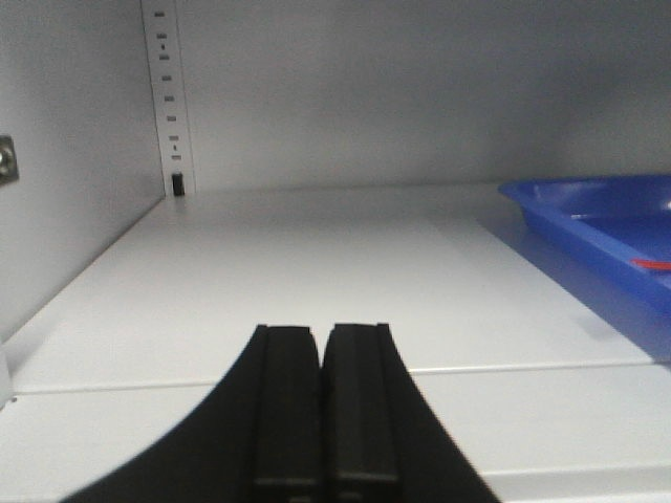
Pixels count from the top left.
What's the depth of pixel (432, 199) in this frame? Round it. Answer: About 50 cm.
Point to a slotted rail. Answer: (168, 105)
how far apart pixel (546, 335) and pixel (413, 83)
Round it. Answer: About 36 cm.
